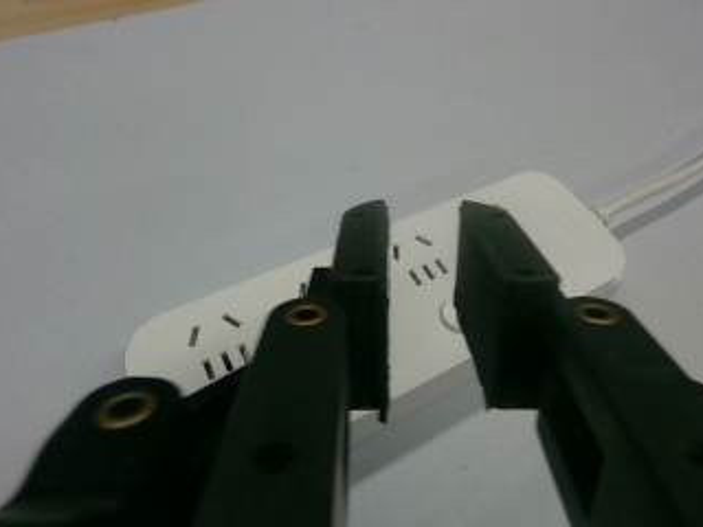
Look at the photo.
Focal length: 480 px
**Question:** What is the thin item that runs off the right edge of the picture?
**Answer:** A power cord

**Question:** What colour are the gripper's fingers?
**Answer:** The gripper's fingers are black.

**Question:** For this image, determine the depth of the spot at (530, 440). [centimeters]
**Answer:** The spot at (530, 440) sits 18.8 centimetres from the camera.

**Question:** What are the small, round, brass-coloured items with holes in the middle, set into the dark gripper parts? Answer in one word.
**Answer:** Inserts

